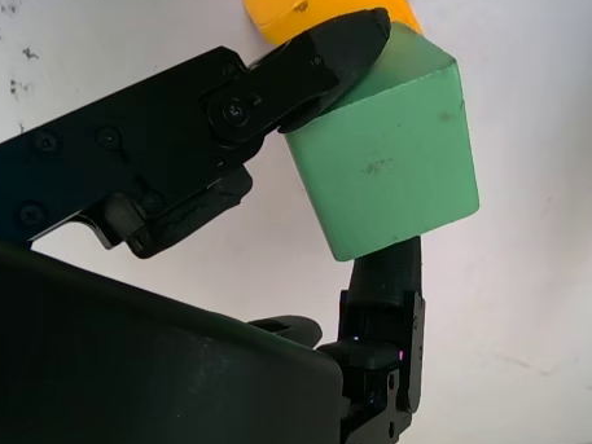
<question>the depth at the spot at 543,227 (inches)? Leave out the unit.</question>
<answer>16</answer>
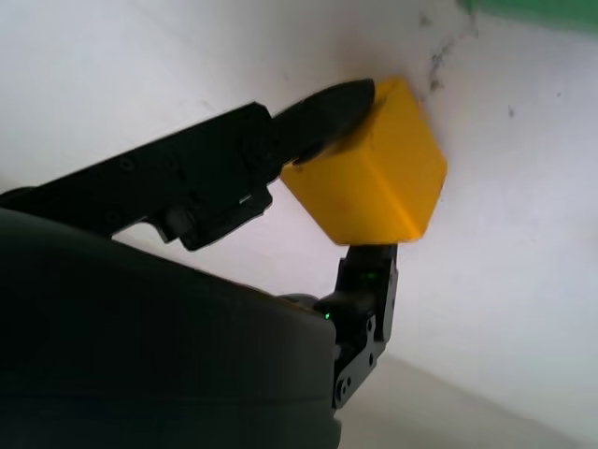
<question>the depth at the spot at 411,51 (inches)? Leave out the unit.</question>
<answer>6</answer>
